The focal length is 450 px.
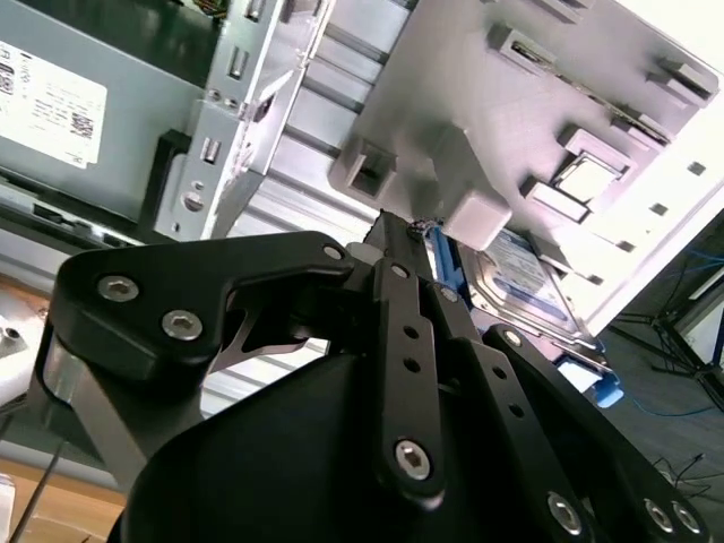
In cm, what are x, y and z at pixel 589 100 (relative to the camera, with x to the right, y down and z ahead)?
(16.7, -12.3, 32.3)

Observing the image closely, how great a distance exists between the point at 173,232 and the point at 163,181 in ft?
0.082

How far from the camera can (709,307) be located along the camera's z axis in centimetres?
125.8

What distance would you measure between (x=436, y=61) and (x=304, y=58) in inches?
3.66

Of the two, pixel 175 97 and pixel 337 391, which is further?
pixel 175 97

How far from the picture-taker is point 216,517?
52 mm

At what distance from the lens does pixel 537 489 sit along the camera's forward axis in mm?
67

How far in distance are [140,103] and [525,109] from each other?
0.261 m

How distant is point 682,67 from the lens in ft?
0.944

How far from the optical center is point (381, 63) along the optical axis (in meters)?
0.325

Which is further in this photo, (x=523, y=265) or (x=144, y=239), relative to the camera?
(x=523, y=265)

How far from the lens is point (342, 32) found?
31.5cm

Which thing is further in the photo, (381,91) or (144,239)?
(381,91)

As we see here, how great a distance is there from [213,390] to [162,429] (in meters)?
0.475

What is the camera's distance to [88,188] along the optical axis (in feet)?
0.703

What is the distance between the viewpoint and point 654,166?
0.354 meters

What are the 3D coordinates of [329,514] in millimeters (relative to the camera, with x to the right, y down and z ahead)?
(-4, 32, 59)

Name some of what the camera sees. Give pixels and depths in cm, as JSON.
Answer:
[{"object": "disk", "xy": [526, 277], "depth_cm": 30.7}]
